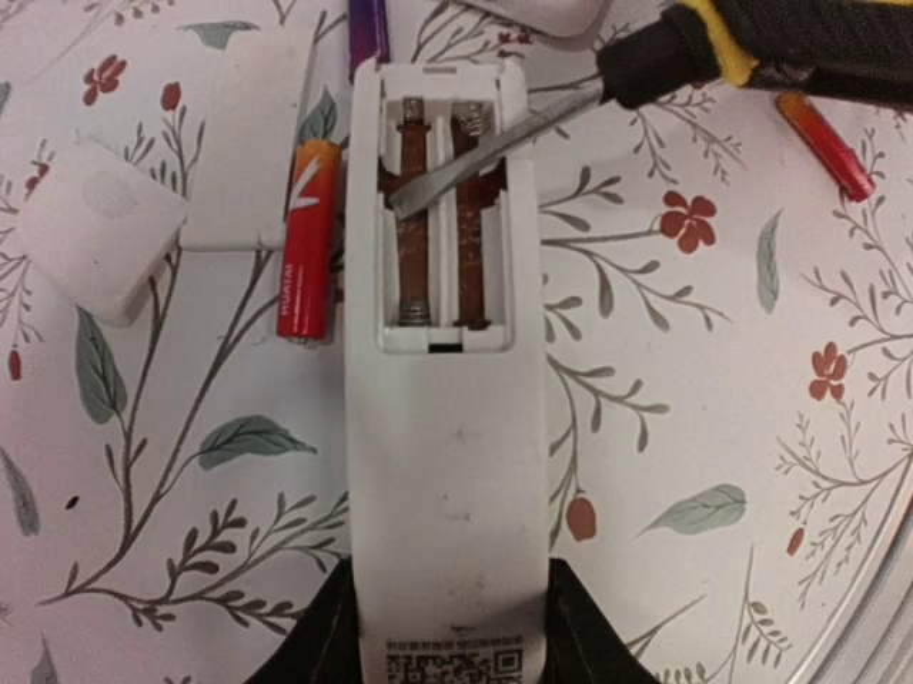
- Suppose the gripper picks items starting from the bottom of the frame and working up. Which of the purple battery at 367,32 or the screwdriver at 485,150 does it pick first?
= the screwdriver
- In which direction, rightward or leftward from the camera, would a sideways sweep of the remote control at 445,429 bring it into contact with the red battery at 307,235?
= leftward
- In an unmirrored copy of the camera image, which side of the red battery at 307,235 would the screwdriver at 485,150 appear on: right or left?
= right
